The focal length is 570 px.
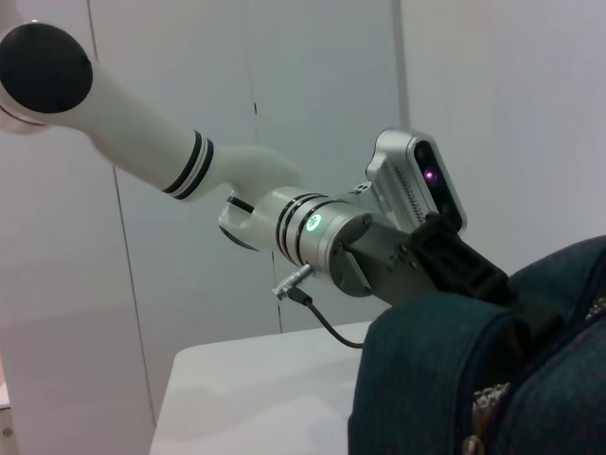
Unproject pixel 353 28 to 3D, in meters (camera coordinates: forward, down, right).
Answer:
(1.415, -0.493, 0.109)

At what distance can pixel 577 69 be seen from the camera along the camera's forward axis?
0.769 metres

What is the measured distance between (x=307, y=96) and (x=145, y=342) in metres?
0.780

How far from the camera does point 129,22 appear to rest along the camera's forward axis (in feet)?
4.653

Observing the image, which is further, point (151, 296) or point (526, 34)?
point (151, 296)

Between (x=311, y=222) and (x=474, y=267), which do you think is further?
(x=311, y=222)

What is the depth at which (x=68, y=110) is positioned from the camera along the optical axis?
40.2 cm

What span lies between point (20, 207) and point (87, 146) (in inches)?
9.29

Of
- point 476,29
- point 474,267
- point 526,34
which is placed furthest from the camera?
point 476,29

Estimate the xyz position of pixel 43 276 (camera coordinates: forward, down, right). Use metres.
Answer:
(1.515, 0.122, -0.697)

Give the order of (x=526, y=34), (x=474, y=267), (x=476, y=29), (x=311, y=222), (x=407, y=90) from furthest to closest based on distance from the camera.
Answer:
(x=407, y=90) > (x=476, y=29) > (x=526, y=34) > (x=311, y=222) > (x=474, y=267)

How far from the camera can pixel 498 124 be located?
3.242ft

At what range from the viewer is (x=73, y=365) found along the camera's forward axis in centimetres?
155.7

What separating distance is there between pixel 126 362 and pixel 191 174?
123.1 cm

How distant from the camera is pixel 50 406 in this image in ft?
5.163

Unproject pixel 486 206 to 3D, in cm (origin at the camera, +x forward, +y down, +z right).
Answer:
(107.2, -4.4, 32.9)

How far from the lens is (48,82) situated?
391mm

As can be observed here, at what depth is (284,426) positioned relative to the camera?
1.627 feet

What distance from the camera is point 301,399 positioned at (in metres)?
0.544

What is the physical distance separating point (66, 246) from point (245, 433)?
1175 millimetres

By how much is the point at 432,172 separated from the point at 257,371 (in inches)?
12.24

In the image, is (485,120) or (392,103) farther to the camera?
(392,103)

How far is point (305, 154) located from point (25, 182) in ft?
2.355
